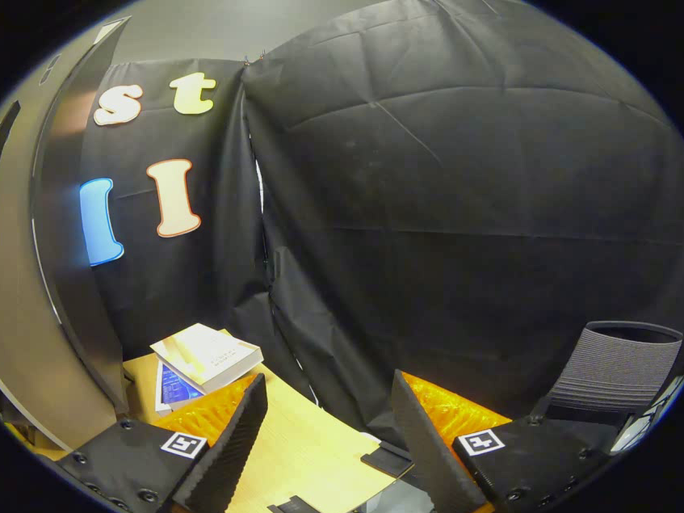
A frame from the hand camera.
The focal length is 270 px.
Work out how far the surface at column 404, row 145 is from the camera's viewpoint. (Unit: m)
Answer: around 0.525 m
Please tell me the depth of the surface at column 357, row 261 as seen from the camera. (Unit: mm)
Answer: around 731 mm
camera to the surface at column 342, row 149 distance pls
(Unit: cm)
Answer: around 63.1 cm
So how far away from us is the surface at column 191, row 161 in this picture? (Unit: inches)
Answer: around 30.4 in
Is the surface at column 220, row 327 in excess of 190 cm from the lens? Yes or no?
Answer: no
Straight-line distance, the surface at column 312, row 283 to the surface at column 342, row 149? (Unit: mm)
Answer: around 526 mm
